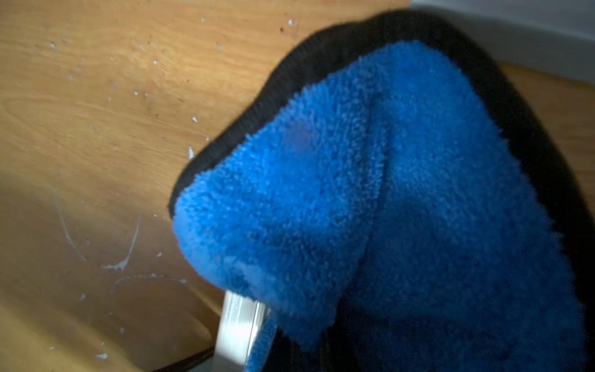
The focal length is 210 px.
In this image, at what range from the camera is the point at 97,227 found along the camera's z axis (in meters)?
0.16

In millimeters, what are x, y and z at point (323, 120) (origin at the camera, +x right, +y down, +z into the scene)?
(8, -20, 67)

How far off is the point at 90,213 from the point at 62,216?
33mm

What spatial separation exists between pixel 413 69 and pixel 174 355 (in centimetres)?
20.3

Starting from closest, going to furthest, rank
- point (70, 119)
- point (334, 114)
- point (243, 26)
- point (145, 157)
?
point (334, 114) → point (243, 26) → point (145, 157) → point (70, 119)

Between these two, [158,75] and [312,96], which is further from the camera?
[158,75]

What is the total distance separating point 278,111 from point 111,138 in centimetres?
15.9

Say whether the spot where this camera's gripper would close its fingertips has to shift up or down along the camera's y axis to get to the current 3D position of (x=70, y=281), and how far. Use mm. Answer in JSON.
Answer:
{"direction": "down", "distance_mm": 21}

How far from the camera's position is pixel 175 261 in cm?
13.9

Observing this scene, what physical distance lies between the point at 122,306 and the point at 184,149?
0.12 meters

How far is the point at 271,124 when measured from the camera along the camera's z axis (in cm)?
7.1

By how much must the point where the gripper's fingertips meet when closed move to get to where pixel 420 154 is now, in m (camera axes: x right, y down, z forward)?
(0.038, -0.061, -0.022)

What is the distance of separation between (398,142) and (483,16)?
0.208ft

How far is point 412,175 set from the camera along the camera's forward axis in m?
0.07

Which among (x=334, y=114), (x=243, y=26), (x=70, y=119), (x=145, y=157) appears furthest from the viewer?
(x=70, y=119)

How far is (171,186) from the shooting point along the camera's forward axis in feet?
0.46

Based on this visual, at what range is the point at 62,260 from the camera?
0.555 ft

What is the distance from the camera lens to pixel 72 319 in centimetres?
16.6

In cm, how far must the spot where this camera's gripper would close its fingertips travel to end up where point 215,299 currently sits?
6.9

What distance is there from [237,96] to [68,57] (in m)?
0.16

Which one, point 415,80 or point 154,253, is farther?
point 154,253

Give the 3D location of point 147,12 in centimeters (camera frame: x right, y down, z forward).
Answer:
(-10.6, -11.5, 14.8)

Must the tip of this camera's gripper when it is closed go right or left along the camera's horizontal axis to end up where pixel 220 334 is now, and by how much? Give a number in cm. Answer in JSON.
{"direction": "left", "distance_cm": 4.7}

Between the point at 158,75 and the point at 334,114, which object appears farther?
the point at 158,75

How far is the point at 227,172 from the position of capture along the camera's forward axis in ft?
0.24

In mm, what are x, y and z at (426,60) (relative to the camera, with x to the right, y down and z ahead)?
(48, -43, 77)

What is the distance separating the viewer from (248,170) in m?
0.07
